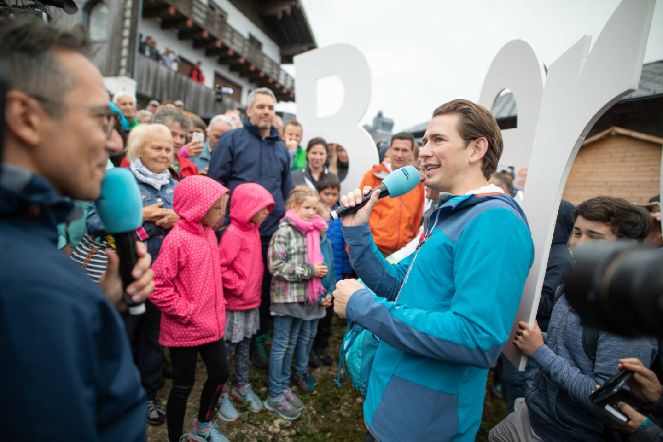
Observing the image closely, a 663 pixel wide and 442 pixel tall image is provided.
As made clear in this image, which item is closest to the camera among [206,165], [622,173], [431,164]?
[431,164]

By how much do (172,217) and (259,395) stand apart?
6.21 feet

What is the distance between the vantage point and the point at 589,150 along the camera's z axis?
21.5ft

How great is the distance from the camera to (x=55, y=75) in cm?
79

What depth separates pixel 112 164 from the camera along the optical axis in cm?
253

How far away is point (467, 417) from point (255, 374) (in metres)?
2.68

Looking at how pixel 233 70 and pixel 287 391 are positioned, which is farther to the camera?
pixel 233 70

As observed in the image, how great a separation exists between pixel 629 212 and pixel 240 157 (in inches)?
133

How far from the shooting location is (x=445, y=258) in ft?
4.56

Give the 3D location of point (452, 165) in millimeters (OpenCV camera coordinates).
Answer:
(574, -263, 1608)

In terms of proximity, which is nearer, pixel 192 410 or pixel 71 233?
pixel 71 233

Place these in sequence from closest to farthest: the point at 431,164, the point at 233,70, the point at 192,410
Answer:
the point at 431,164 → the point at 192,410 → the point at 233,70

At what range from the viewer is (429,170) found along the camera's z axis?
66.3 inches

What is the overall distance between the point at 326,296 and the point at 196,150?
272 centimetres

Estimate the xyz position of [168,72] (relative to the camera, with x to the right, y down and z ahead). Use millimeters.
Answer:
(-6096, -5545, 12688)

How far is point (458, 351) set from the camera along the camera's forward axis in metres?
1.22

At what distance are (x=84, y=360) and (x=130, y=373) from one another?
20 cm

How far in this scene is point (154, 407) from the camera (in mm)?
2816

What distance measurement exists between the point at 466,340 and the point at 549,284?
5.79 ft

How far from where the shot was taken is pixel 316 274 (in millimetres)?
3244

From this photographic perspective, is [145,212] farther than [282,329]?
No

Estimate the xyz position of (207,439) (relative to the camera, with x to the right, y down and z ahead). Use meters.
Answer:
(-0.94, 1.65, 2.57)

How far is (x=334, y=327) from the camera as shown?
507 centimetres
